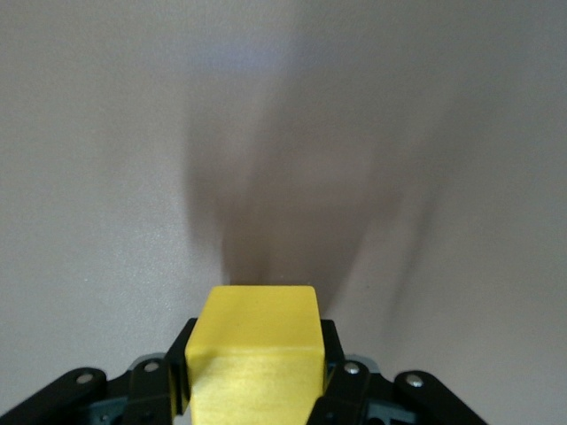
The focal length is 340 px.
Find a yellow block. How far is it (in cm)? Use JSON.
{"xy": [254, 351], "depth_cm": 12.3}
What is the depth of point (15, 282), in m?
0.167
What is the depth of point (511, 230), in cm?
17.6
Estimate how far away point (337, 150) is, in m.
0.157
